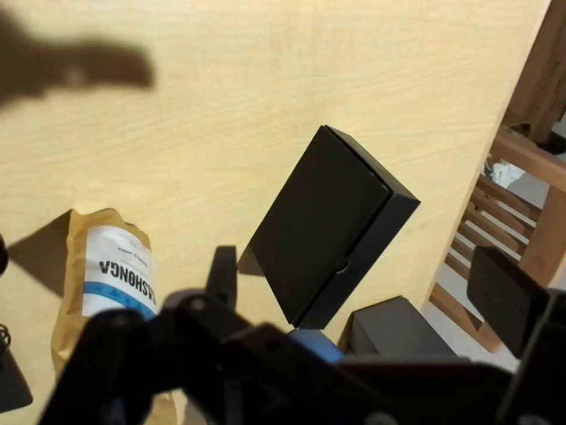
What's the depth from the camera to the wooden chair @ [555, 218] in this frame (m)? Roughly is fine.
The distance between the lens and the wooden chair @ [555, 218] is 0.76 metres.

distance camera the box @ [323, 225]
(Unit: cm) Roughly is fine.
The box @ [323, 225] appears at a camera distance of 49 centimetres.

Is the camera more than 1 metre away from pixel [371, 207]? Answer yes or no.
No.

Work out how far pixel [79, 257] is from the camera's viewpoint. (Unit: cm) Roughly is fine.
The distance from the camera to pixel [79, 257] is 41 centimetres.

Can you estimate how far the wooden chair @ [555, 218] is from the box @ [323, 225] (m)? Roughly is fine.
distance from the box @ [323, 225] to the wooden chair @ [555, 218] is roughly 0.51 metres

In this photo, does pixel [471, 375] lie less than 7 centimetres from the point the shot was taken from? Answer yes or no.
No.

